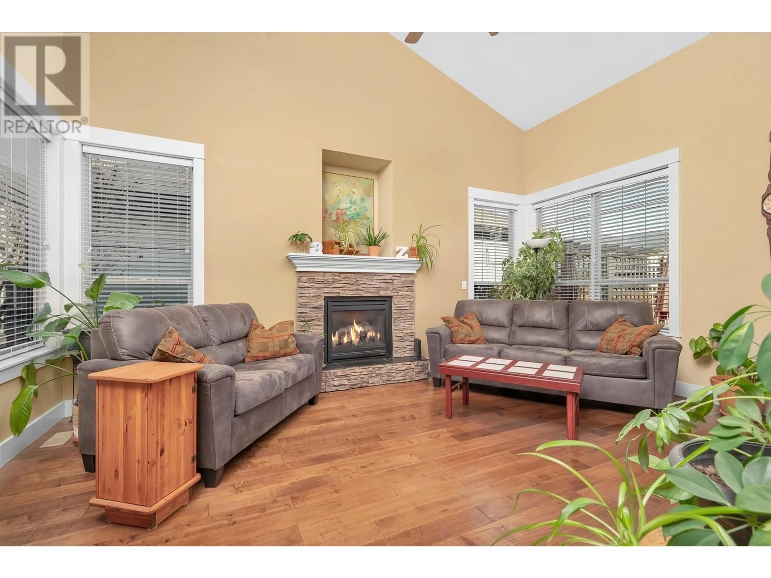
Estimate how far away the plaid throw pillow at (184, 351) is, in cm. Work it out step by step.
Endpoints: (152, 360), (212, 360)
Real size ≈ 36.5 cm
Apparent size = 212 − 152 = 60 px
Focal length ≈ 380 px
Depth = focal length × real size / apparent size = 380 × 36.5 / 60 = 231.2 cm
